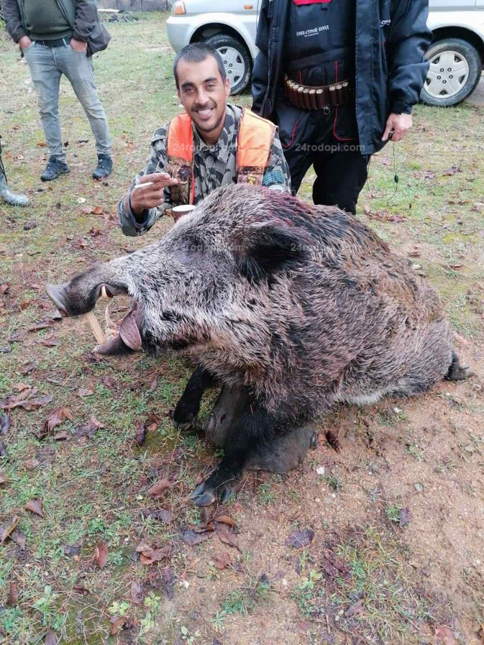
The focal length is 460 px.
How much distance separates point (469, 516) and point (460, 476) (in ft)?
0.82

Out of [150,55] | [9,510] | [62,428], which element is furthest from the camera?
[150,55]

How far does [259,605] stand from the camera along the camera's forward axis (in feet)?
6.66

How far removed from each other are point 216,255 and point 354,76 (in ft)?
5.72

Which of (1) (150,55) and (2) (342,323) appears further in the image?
(1) (150,55)

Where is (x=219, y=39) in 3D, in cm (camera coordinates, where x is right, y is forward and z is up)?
(-38, 781, 479)

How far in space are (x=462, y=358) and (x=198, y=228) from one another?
2317 millimetres

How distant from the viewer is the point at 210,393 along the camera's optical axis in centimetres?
312

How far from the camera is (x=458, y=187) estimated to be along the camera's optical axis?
5723 mm

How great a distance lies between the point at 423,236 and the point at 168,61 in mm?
8626

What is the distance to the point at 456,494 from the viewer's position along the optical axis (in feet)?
8.27

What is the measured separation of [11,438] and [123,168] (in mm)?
4320

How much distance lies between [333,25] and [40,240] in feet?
10.7

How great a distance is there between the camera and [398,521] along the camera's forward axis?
2385 mm

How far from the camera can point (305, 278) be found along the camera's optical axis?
2117mm

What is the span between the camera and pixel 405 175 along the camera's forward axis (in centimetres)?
606

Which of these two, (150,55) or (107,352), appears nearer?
(107,352)

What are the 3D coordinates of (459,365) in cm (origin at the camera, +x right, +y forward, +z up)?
(149, 317, -29)

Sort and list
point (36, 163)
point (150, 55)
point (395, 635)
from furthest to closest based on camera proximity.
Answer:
point (150, 55)
point (36, 163)
point (395, 635)

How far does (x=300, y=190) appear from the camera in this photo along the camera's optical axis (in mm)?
5594

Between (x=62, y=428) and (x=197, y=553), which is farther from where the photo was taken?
(x=62, y=428)

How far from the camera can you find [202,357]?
2.36m

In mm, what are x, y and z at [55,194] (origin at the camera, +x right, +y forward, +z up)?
(-2183, 5395, 1498)
